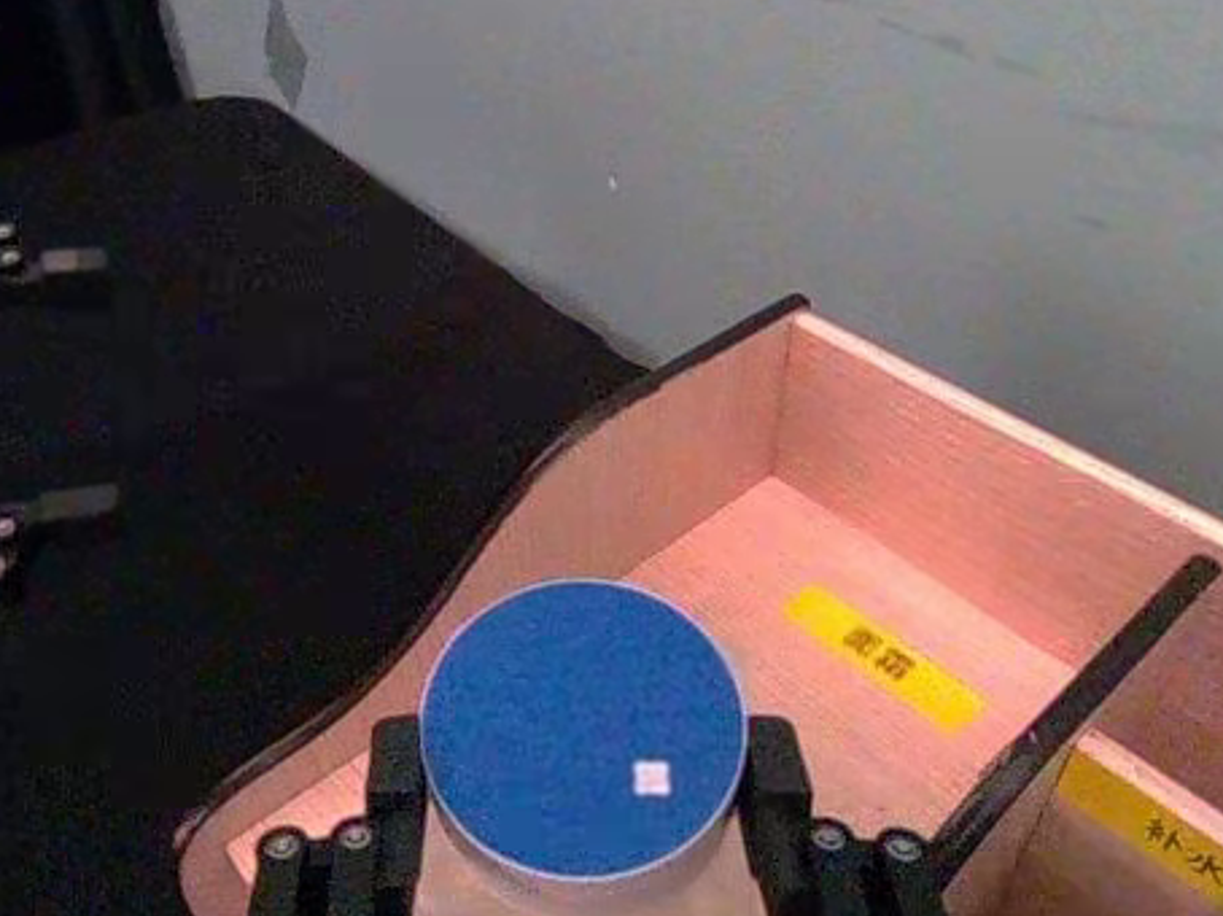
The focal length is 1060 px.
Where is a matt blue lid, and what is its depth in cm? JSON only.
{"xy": [583, 728], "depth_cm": 14.8}
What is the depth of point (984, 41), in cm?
28.6
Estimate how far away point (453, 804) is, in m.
0.143
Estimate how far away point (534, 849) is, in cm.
13.9
